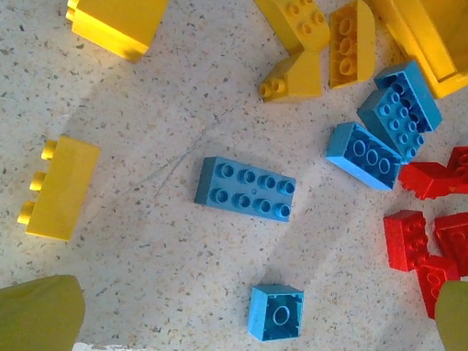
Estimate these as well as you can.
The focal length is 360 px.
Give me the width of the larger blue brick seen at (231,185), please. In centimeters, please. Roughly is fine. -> ~3cm.
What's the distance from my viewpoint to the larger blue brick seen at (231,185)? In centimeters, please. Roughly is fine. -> ~23cm.
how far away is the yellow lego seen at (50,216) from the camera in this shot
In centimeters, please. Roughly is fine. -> ~16cm.
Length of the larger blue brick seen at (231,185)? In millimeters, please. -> ~65mm.
